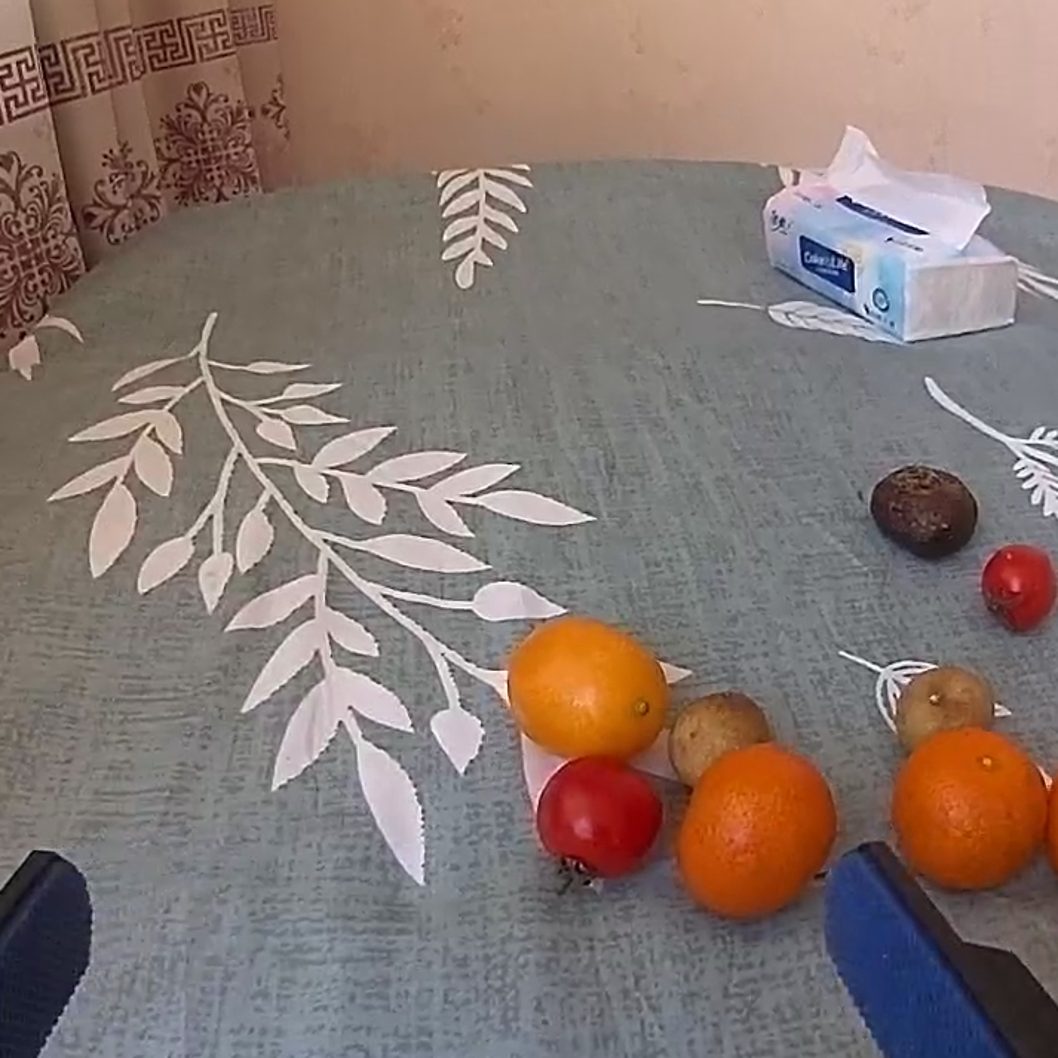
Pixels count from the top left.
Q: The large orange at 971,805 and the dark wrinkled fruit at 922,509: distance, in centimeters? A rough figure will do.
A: 14cm or so.
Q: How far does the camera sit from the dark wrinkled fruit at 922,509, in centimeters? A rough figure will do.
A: That's 28cm.
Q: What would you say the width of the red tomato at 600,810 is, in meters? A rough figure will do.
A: Somewhere near 0.03m.
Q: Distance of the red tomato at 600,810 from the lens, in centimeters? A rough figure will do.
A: About 20cm from the camera.
